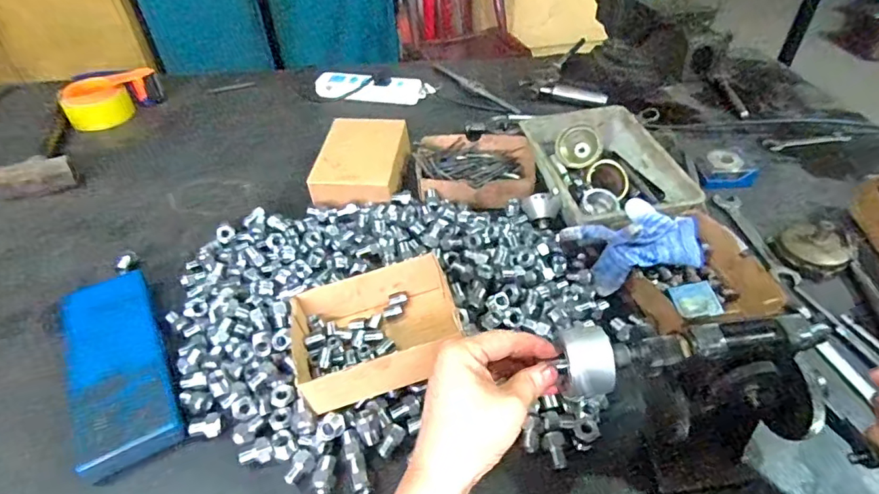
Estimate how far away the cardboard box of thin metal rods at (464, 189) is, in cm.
74.6
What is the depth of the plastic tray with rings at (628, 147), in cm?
72.3
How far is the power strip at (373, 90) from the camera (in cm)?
96.7
